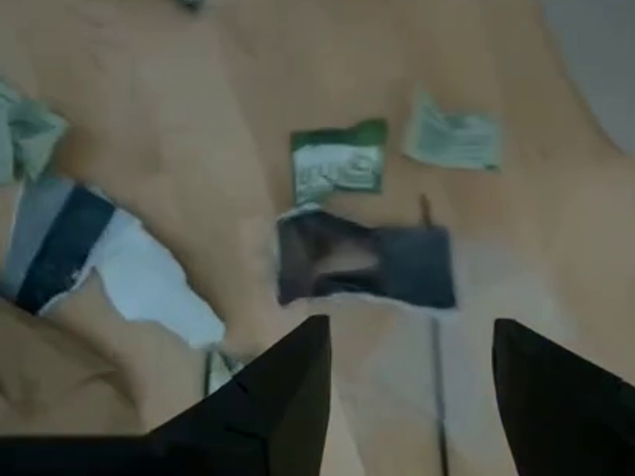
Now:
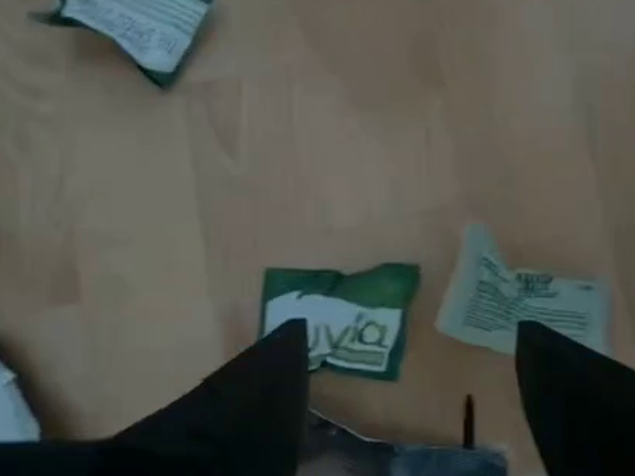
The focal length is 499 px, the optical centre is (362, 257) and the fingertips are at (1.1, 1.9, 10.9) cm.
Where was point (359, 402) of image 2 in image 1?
[360, 207]
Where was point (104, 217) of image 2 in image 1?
[170, 111]
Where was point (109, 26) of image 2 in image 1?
out of view
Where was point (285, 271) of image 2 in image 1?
[303, 132]
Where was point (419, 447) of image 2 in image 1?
[397, 228]
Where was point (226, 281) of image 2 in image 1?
[263, 144]
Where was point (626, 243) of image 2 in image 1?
[507, 90]
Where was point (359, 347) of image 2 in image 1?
[355, 172]
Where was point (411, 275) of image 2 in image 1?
[382, 125]
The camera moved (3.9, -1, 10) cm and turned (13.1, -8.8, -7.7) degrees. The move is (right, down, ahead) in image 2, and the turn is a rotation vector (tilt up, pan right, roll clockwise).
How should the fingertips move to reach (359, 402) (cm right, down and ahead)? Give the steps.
In image 1: (360, 207)
Lens distortion: small
With the camera's turn undone = (360, 207) rotated by (-13.1, 8.8, 7.7) degrees = (437, 327)
Parallax in x = 437 - 359 = 78 px
Pixels from centre = 437 - 362 = 75 px
Depth = (focal length × move right - pixels from centre × move ahead) / parallax = (499 × 3.9 - 75 × 10) / 78 = (1946.1 - 750) / 78 = 1196.1 / 78 = 15.3 cm
Right of the camera = (x - centre x) × depth / focal length = (359 - 362) × 15.3 / 499 = -0.1 cm
Down from the camera = (y - centre y) × depth / focal length = (402 - 257) × 15.3 / 499 = 4.4 cm
Offset = (right, down, depth) - fingertips = (-0.1, 4.4, 15.3) - (1.1, 1.9, 10.9) = (-1.2, 2.5, 4.4) cm
Between the fingers? no
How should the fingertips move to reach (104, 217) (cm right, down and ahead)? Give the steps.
In image 1: (170, 111)
Lens distortion: small
With the camera's turn undone = (170, 111) rotated by (-13.1, 8.8, 7.7) degrees = (272, 215)
Parallax in x = 272 - 104 = 168 px
Pixels from centre = 272 - 362 = -90 px
Depth = (focal length × move right - pixels from centre × move ahead) / parallax = (499 × 3.9 - (-90) × 10) / 168 = (1946.1 - (-900)) / 168 = 2846.1 / 168 = 16.9 cm
Right of the camera = (x - centre x) × depth / focal length = (104 - 362) × 16.9 / 499 = -8.7 cm
Down from the camera = (y - centre y) × depth / focal length = (217 - 257) × 16.9 / 499 = -1.4 cm
Offset = (right, down, depth) - fingertips = (-8.7, -1.4, 16.9) - (1.1, 1.9, 10.9) = (-9.8, -3.3, 6.0) cm
Between the fingers? no
